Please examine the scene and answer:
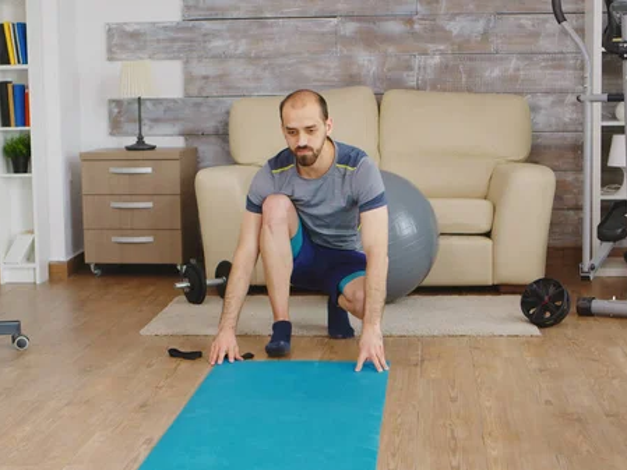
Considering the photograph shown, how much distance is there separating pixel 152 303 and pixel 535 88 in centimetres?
233

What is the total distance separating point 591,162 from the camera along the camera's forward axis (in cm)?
567

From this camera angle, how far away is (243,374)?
3.67 metres

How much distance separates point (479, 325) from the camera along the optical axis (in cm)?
450

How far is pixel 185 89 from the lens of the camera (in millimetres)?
6169

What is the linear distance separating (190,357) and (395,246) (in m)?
0.97

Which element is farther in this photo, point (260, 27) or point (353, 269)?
point (260, 27)

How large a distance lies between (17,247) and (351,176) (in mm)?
2543

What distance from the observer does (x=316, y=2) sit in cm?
605

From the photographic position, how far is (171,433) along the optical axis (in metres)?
3.07

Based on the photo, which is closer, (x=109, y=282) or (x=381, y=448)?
(x=381, y=448)

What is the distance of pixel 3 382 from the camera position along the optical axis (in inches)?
145

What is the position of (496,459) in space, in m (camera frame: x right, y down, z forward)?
(0.45, 0.56, 2.87)

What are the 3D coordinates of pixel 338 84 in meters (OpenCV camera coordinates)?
(0.13, -0.79, 6.07)

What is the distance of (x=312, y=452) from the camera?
9.37 ft

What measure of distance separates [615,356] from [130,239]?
2.66 meters

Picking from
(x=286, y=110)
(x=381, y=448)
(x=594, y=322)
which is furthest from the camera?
(x=594, y=322)

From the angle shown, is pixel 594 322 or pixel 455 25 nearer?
pixel 594 322

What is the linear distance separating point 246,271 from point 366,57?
248cm

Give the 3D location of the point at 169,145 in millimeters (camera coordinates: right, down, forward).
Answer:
(-779, -484, 6242)

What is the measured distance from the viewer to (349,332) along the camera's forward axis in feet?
14.2

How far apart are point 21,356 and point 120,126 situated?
240cm

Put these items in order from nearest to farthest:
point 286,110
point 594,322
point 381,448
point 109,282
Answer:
point 381,448
point 286,110
point 594,322
point 109,282
